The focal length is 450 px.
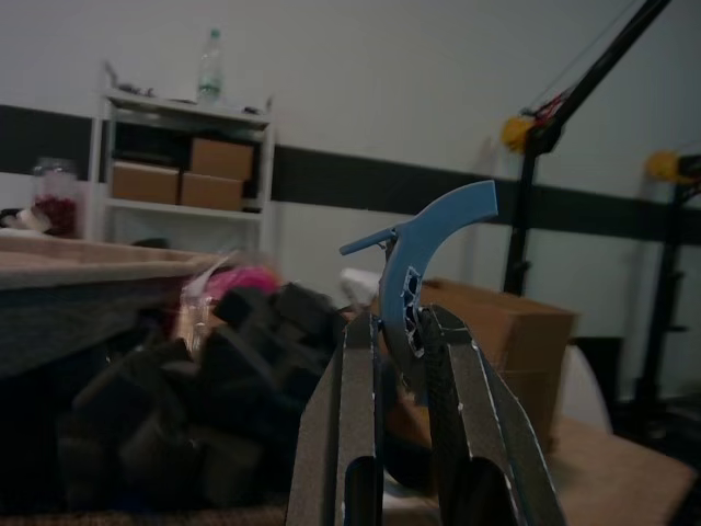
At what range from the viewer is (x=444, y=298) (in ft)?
1.699

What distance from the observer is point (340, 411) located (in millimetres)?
74

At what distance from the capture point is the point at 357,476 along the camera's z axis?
6.5 centimetres

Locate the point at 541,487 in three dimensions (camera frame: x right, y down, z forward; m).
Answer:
(0.026, 0.032, 0.061)

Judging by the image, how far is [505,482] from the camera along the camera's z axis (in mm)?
63

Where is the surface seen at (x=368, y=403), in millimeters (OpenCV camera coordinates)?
(2, 24, 73)

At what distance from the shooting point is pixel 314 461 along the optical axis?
0.067 meters

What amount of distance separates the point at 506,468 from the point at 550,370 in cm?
44.0

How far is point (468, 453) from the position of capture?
66 mm

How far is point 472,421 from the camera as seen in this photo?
7.0 cm

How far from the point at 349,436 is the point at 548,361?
1.428 ft

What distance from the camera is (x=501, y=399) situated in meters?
0.076

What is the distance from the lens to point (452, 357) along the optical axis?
82 millimetres

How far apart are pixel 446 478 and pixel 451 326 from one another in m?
0.032

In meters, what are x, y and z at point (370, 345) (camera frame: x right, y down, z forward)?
(0.003, 0.017, 0.090)

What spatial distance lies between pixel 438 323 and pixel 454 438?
0.091 ft
